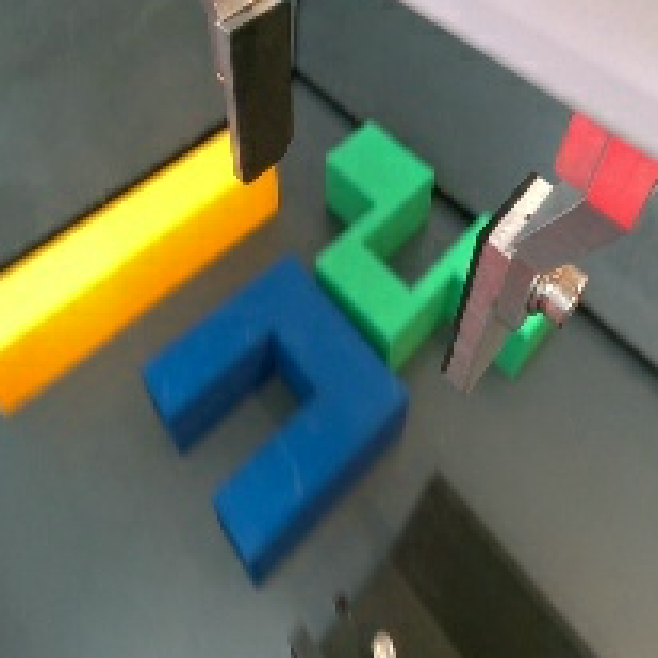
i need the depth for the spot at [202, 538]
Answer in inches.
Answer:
9.7 in.
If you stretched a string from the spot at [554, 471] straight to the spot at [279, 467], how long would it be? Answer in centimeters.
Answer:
14.6 cm.
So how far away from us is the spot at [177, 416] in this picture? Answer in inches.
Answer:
9.8 in.
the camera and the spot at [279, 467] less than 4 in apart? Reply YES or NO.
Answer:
NO.
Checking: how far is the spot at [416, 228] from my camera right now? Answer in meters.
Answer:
0.350 m.
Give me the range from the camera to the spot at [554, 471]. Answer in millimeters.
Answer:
264 mm.
